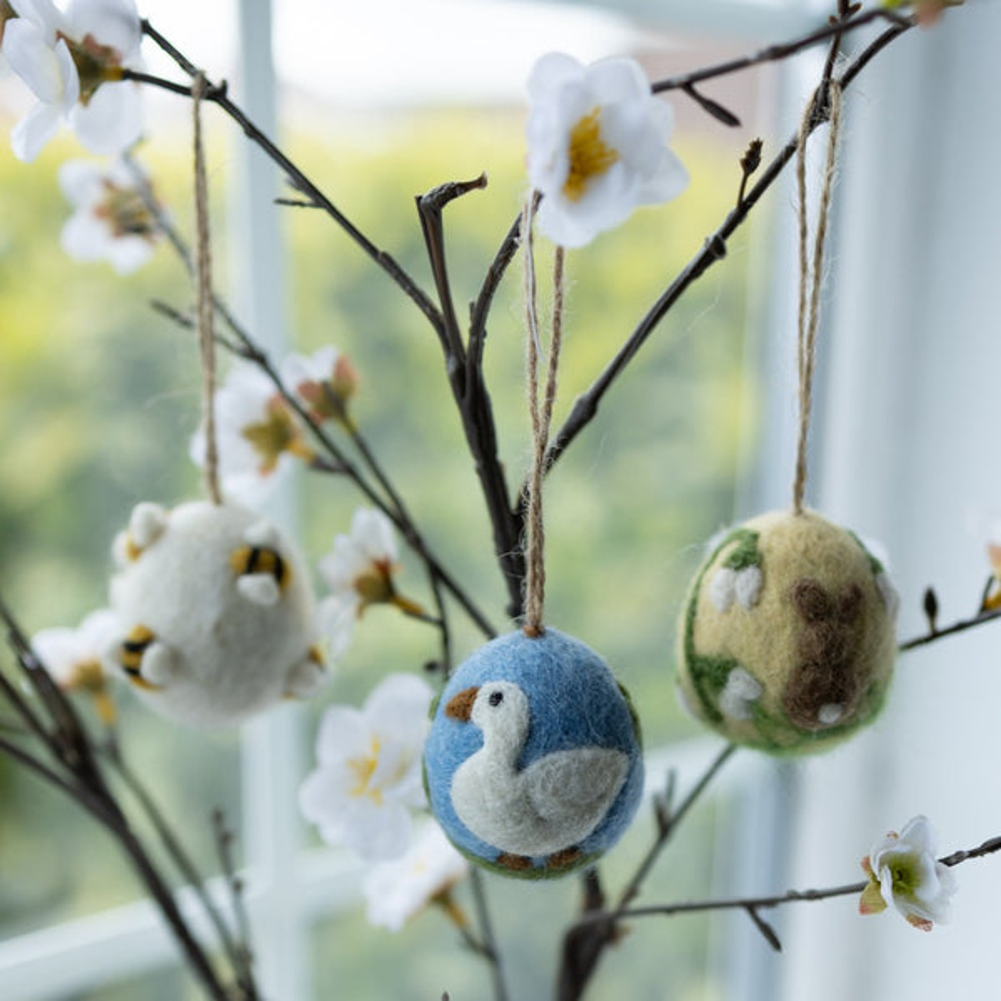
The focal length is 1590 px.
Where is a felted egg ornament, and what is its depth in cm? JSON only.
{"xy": [534, 756], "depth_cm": 35.5}
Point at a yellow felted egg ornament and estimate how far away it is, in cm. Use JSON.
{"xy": [788, 634], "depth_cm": 37.7}
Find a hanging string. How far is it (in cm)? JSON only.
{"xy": [538, 419], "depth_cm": 36.3}
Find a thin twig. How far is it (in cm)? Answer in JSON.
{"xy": [314, 427], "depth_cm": 44.6}
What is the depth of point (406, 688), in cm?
43.9
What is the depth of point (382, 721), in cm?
43.5
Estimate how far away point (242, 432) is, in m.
0.455
